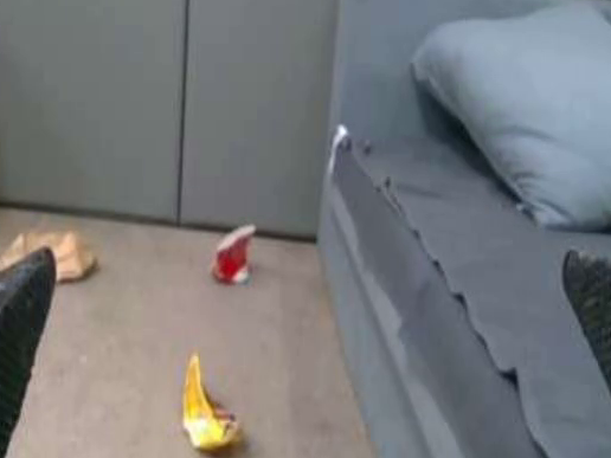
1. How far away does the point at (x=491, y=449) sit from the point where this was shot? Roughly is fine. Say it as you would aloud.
Forty-five centimetres
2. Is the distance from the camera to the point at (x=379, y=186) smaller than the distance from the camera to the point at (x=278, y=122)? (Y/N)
Y
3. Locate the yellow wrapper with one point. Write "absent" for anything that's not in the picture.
(x=207, y=411)
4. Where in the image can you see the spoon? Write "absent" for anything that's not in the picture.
absent
